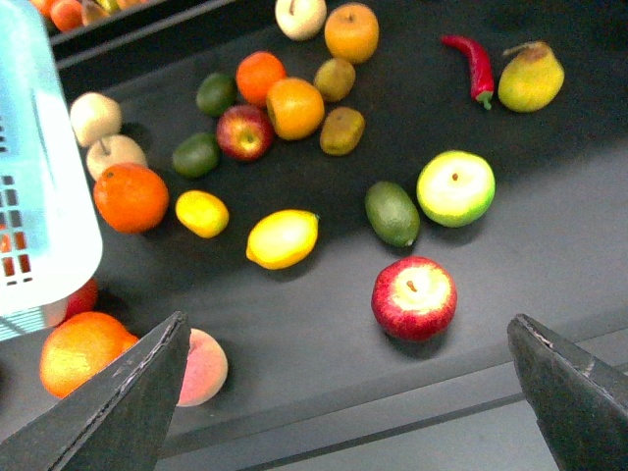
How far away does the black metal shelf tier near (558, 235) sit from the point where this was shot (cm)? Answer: 43.2
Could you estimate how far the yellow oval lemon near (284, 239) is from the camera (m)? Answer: 0.449
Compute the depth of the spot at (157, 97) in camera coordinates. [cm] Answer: 74.9
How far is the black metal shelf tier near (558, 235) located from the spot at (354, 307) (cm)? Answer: 24.1
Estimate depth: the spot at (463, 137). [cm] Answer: 52.8
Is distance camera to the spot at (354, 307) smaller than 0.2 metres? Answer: no
